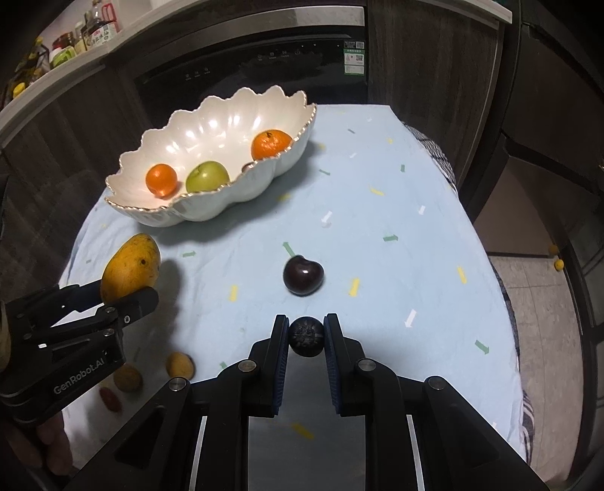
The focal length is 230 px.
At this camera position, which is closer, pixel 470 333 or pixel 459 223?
pixel 470 333

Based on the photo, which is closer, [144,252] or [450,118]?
[144,252]

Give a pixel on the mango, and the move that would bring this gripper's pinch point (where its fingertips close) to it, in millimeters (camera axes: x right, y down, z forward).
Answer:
(130, 270), offset (-124, -29, 2)

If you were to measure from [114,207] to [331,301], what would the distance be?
23.4 centimetres

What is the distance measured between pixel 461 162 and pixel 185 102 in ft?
2.556

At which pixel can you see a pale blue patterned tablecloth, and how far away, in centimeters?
[378,227], 20.3 centimeters

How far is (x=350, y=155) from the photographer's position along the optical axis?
27.0 centimetres

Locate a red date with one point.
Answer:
(110, 399)

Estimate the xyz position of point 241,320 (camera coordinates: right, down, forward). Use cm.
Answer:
(-4.8, 4.7, 17.0)

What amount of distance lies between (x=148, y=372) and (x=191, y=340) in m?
0.054

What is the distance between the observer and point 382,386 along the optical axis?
0.214ft

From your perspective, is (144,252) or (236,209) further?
(236,209)

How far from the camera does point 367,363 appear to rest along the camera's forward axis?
7.8 cm

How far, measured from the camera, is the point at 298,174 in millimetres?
258

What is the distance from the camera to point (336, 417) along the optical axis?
4.91 inches

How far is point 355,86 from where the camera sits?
0.408 metres

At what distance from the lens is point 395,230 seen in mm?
199

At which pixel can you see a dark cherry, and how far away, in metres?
(303, 275), 0.164 metres

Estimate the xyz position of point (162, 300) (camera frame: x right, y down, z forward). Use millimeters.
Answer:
(-133, 38, 186)

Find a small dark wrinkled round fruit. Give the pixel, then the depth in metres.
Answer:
[307,338], 0.110 metres

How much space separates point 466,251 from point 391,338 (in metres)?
0.108

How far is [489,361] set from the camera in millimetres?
123
